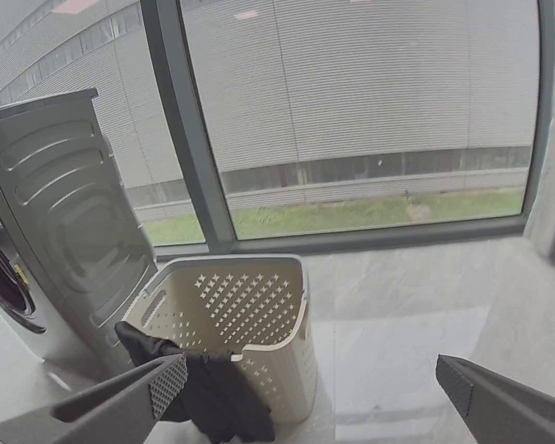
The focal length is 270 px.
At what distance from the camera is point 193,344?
28.15 inches

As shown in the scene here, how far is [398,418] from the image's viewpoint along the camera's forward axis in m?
0.51

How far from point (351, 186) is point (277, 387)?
2.817ft

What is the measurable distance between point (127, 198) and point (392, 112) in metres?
0.99

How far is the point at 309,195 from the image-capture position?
1.16 meters

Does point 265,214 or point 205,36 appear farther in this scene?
point 265,214

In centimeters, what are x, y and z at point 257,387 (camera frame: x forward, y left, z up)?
(46.6, 4.3, -31.6)

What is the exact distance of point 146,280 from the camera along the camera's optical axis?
2.826ft

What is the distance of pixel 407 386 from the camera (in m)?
0.58

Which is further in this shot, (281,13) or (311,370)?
(281,13)

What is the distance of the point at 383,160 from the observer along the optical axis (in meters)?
1.03

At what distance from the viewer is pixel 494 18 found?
2.200ft

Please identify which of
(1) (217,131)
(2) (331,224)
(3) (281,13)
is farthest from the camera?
(2) (331,224)

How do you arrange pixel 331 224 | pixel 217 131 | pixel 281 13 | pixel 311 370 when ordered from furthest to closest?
pixel 331 224
pixel 217 131
pixel 281 13
pixel 311 370

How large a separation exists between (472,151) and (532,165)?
0.33 metres

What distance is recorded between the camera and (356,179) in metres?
1.09

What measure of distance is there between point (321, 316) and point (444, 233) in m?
0.68

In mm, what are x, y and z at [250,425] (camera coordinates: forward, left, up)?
(472, 64, -415)

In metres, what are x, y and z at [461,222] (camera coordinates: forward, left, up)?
(1.089, -0.857, -0.001)

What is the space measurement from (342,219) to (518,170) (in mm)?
870

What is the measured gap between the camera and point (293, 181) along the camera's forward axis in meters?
1.14

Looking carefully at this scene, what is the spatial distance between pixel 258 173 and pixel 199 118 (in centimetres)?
33.3

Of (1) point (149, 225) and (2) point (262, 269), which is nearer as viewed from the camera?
(2) point (262, 269)
